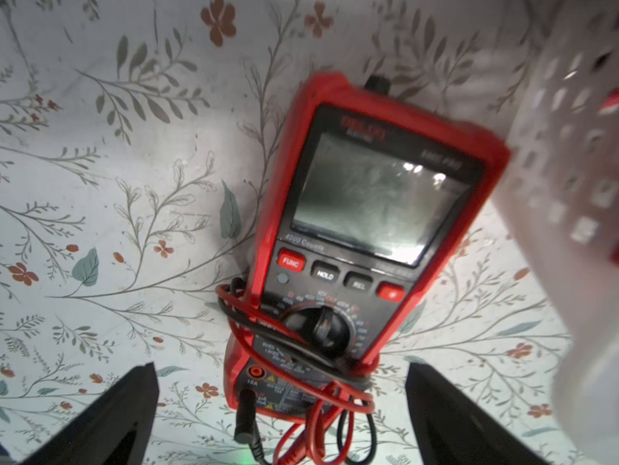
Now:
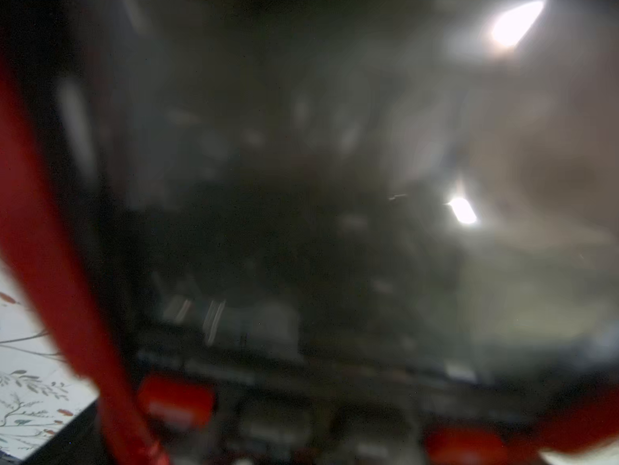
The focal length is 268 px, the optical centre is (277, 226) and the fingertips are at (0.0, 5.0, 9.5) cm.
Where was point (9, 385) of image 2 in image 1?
[64, 343]
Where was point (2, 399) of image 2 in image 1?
[46, 360]
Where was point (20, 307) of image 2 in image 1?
[124, 266]
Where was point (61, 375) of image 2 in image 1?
[119, 331]
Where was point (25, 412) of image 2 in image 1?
[58, 377]
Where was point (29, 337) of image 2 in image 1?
[114, 292]
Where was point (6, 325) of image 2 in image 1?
[101, 281]
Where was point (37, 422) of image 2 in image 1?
[62, 391]
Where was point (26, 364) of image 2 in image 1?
[93, 321]
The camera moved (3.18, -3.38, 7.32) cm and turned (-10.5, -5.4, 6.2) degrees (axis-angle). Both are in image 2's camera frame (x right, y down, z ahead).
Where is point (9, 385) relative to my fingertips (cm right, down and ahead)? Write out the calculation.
Same point in image 1: (64, 343)
Lens distortion: small
Without the rotation = (64, 343) rotated by (10.5, 5.4, -6.2) degrees = (123, 301)
Parallax in x = 123 - 9 = 114 px
Pixels from centre = 123 - 277 = -154 px
Depth = (focal length * move right - pixels from centre * move ahead) / parallax = (268 * 3.18 - (-154) * 7.32) / 114 = (852.24 - (-1127.28)) / 114 = 1979.52 / 114 = 17.4 cm
Right of the camera: about -17.5 cm
Down from the camera: about 9.7 cm
Offset = (right, down, depth) - fingertips = (-17.5, 9.7, 17.4) - (0.0, 5.0, 9.5) = (-17.5, 4.7, 7.9) cm
Between the fingers? no
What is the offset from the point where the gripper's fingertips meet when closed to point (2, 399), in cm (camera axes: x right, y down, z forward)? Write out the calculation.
Same point in image 1: (46, 360)
Lens distortion: small
Without the rotation = (46, 360) rotated by (10.5, 5.4, -6.2) degrees = (112, 316)
Parallax in x = 112 - 2 = 110 px
Pixels from centre = 112 - 277 = -165 px
Depth = (focal length * move right - pixels from centre * move ahead) / parallax = (268 * 3.18 - (-165) * 7.32) / 110 = (852.24 - (-1207.8)) / 110 = 2060.04 / 110 = 18.7 cm
Right of the camera: about -19.3 cm
Down from the camera: about 11.3 cm
Offset = (right, down, depth) - fingertips = (-19.3, 11.3, 18.7) - (0.0, 5.0, 9.5) = (-19.3, 6.3, 9.2) cm
Between the fingers? no
